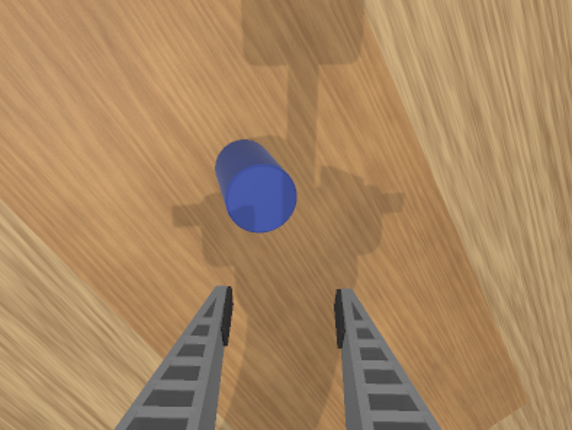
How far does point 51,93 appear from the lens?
0.196 meters

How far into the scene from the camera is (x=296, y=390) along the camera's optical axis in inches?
11.56

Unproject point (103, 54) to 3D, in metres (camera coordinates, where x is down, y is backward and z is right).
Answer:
(-0.073, -0.196, -0.083)

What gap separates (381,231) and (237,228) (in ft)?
0.297

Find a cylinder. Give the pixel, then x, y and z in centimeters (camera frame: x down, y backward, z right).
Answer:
(254,186), at (-1.2, -17.6, -1.3)

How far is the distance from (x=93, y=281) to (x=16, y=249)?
40 mm

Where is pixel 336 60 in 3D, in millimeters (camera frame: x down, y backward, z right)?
(-80, -221, 26)

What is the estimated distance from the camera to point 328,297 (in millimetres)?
272

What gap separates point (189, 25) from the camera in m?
0.200

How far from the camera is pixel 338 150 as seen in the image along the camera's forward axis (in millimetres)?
238

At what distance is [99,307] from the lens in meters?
0.239

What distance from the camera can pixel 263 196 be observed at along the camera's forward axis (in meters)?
0.179

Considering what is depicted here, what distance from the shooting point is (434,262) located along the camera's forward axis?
11.11 inches
